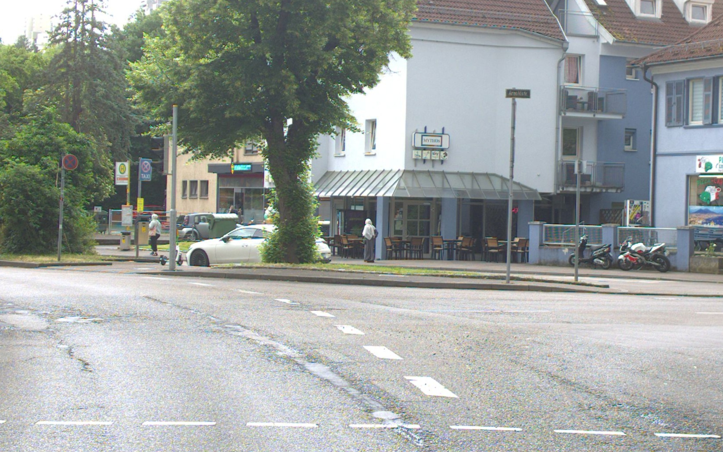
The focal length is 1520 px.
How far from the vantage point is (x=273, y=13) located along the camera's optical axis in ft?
130

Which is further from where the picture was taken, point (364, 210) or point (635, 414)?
point (364, 210)

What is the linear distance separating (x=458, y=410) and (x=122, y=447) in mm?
3009

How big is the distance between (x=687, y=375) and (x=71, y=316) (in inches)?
361

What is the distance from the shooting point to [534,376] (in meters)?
14.3

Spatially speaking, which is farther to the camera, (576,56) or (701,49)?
(576,56)

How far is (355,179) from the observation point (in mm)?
60592

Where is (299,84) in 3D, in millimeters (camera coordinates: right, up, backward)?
(-1492, 3388, -36619)

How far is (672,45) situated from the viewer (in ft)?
198

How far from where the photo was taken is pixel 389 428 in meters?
10.4

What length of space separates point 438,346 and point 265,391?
5.09 m

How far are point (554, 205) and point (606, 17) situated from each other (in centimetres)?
772

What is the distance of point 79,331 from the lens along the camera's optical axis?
18203 millimetres

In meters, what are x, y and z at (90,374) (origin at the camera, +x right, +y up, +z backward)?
(-2.41, -1.31, -13.56)

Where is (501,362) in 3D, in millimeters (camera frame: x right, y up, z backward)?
(1442, -1394, -15608)

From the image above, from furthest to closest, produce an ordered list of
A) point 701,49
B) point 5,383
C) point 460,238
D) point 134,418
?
point 460,238 > point 701,49 > point 5,383 > point 134,418

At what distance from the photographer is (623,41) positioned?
59.8 meters

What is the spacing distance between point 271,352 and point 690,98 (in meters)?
40.1

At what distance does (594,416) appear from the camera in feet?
37.7

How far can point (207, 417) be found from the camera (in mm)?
10914

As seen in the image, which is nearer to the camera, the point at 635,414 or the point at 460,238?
the point at 635,414

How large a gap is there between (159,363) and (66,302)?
9.34 metres

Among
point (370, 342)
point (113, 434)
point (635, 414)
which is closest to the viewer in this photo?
point (113, 434)
